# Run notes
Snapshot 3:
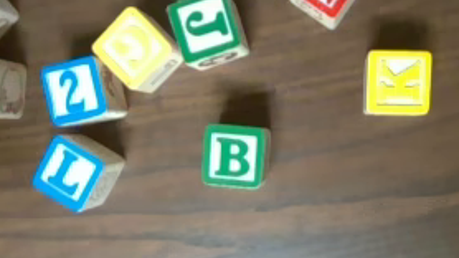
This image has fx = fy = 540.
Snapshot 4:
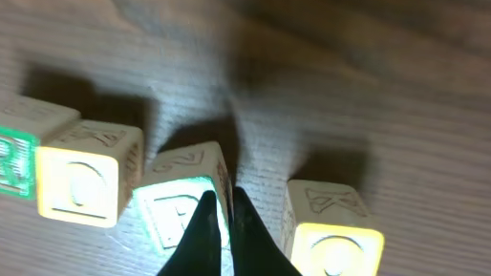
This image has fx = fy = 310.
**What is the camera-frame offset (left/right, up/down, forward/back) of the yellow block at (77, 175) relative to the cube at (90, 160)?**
left: 0.5 centimeters, down: 0.6 centimeters, forward: 0.2 centimeters

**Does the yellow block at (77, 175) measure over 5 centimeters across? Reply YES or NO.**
NO

